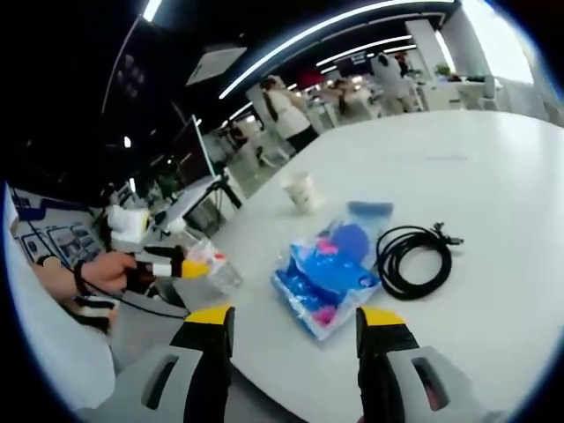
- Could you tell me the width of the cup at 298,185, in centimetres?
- 5.7 centimetres
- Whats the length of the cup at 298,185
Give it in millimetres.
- 96 millimetres
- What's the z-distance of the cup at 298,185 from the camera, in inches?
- 15.4 inches
